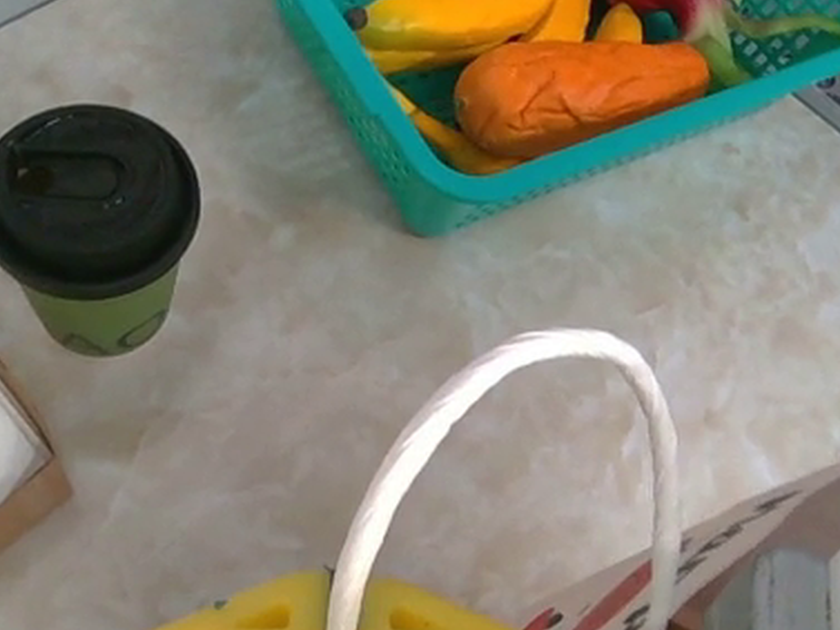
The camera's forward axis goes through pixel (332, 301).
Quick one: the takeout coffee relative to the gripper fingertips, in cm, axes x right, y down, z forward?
(-9.5, -6.4, 24.3)
